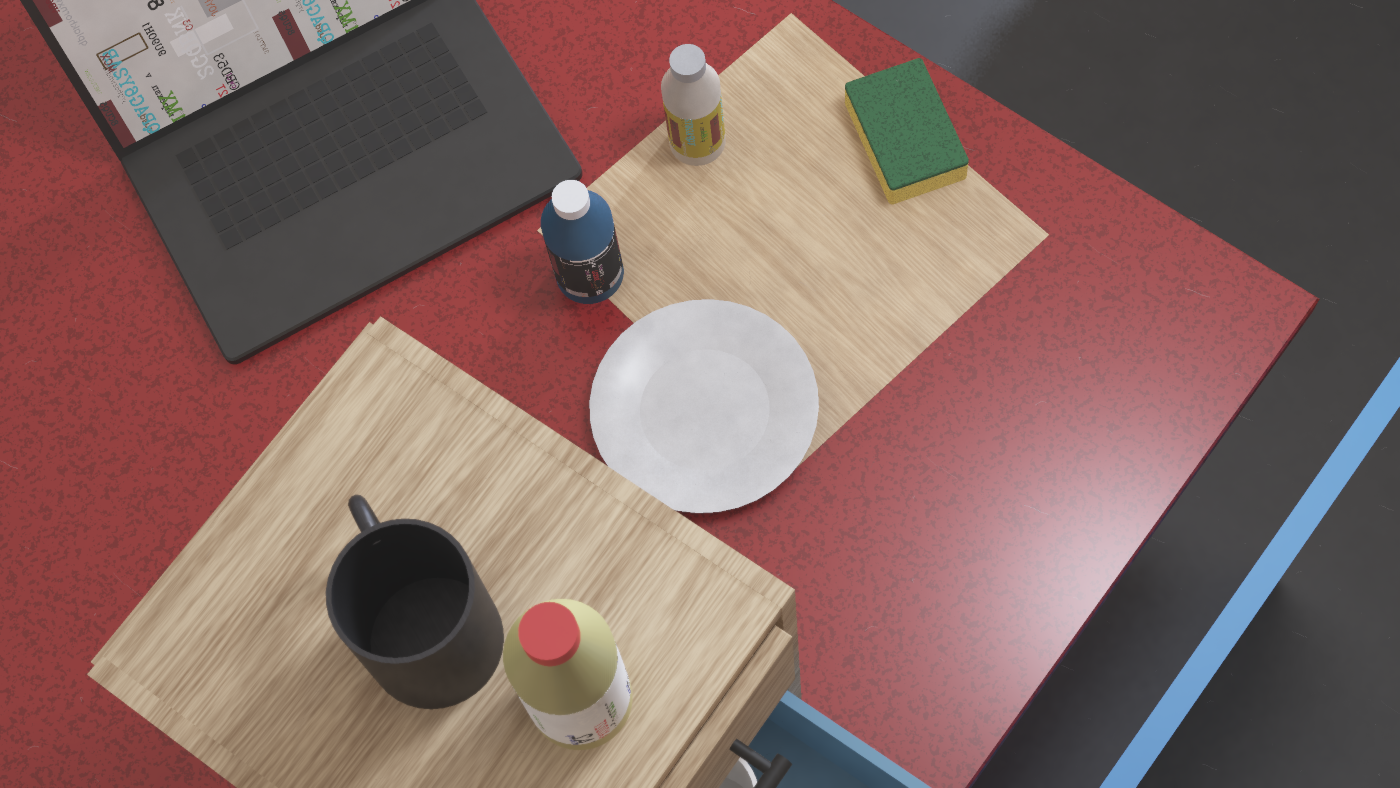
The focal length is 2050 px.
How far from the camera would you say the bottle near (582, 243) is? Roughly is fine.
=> 6 ft
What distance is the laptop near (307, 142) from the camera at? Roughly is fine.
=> 6 ft
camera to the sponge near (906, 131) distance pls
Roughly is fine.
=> 6 ft
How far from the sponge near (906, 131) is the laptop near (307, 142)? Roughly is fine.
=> 2 ft
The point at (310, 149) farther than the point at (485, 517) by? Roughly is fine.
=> 2 ft
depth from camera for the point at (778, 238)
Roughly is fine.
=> 6 ft
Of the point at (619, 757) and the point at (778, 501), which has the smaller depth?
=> the point at (619, 757)
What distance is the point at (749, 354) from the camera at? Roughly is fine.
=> 6 ft
